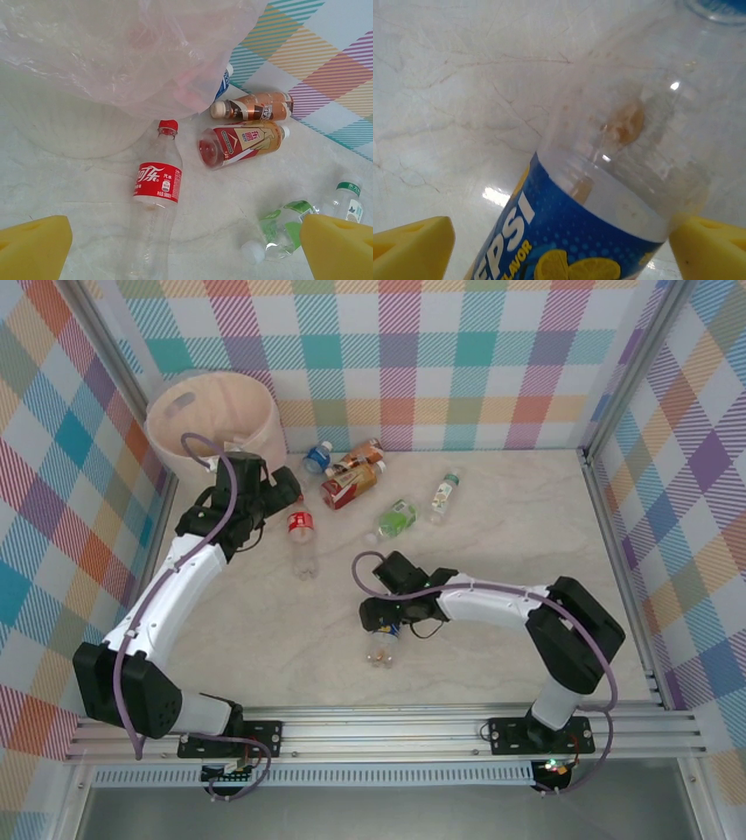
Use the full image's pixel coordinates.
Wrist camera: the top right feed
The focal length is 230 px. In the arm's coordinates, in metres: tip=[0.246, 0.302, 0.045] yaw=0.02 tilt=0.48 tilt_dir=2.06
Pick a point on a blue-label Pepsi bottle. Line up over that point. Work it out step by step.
Blue-label Pepsi bottle: at (606, 192)
Where the gripper would land: (560, 227)
Error right in the picture ≈ 0.019 m
Error up in the picture ≈ 0.021 m
Picture right, in the arm's axes = (cos(yaw), sin(yaw)) = (cos(0.02), sin(0.02)) = (1.000, 0.020)
Picture up, in the arm's axes = (-sin(yaw), cos(yaw)) = (-0.020, 1.000)
Move = error right × picture right + error up × picture up = 0.019 × (1.000, 0.020) + 0.021 × (-0.020, 1.000) = (0.019, 0.021) m
Goal = tip + move = (0.246, 0.302) + (0.019, 0.021) = (0.265, 0.323) m
Length of the move = √(0.019² + 0.021²) = 0.028 m
Lined up already (within 0.02 m)? 0.028 ≥ 0.02, so no
